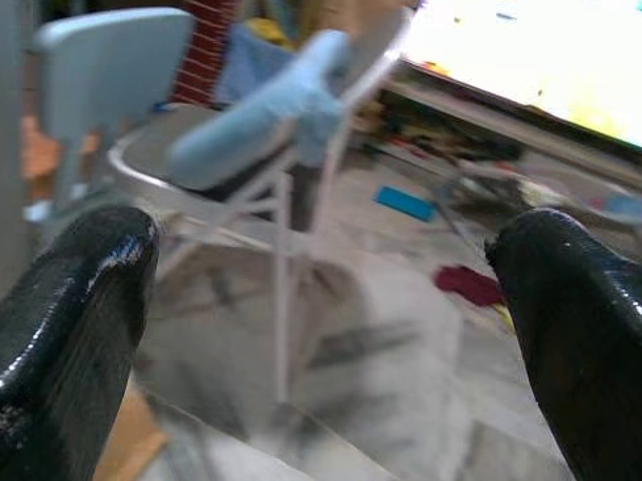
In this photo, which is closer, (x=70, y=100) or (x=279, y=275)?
(x=70, y=100)

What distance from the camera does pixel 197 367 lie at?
1.081 metres

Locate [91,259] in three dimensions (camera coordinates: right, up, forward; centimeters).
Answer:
(-3.2, -0.3, 7.2)

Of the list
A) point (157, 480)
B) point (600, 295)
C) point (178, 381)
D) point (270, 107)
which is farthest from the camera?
point (178, 381)

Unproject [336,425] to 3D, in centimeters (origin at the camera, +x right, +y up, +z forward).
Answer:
(2.8, -36.2, 107.3)

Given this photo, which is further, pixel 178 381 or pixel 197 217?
pixel 178 381

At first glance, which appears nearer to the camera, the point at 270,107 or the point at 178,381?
the point at 270,107

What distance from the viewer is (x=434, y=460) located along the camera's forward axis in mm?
1080

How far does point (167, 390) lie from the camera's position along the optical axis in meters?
1.014

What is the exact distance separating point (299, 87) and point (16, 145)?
0.382 m

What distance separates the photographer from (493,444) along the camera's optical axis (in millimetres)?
1162

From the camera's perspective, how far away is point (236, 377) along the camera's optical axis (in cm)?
108.9

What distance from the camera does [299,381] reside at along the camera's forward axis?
3.722 ft

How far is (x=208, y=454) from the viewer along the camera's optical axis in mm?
944

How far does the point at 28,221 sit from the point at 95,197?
11.83 inches

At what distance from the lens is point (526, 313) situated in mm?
94

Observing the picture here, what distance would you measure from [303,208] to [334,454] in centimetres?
46.9

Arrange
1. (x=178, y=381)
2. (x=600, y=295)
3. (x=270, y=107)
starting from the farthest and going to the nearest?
(x=178, y=381), (x=270, y=107), (x=600, y=295)

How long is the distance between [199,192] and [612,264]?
82.5 centimetres

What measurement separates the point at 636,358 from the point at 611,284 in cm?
1.1

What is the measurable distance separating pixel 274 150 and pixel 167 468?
0.566 m

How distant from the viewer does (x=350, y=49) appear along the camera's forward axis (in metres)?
0.987

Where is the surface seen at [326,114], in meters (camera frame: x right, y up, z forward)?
(0.008, 0.178, 0.744)
